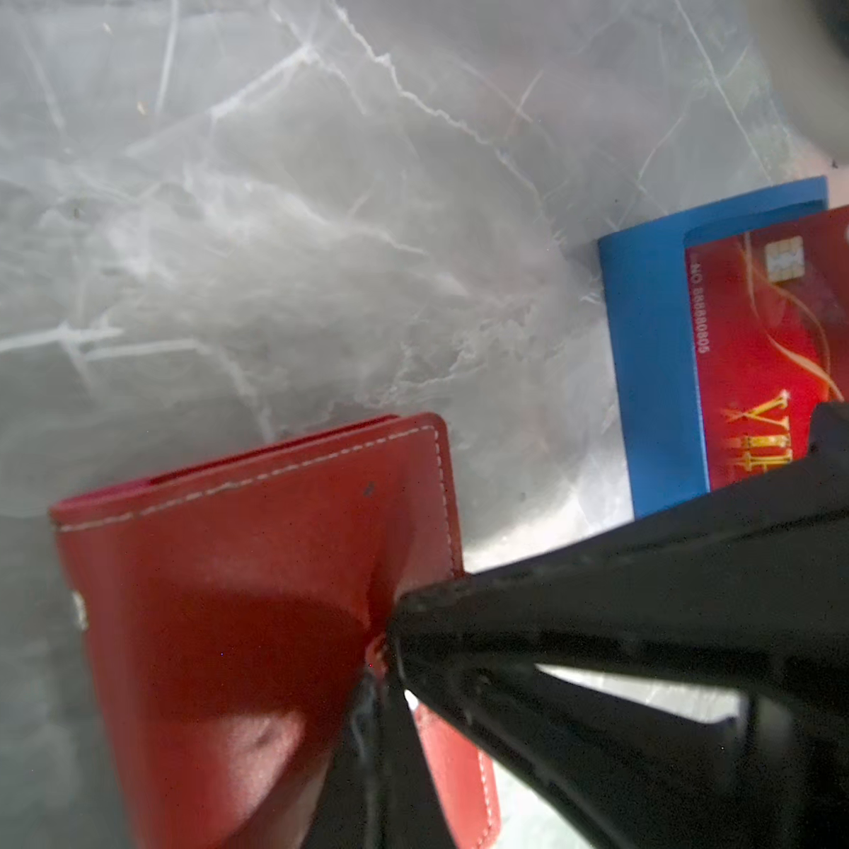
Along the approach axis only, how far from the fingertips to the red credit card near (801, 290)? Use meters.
0.078 meters.
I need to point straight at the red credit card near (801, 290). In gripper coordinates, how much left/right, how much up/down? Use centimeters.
12.1 centimeters to the right and 5.8 centimeters up.
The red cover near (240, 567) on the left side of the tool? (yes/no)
Yes.
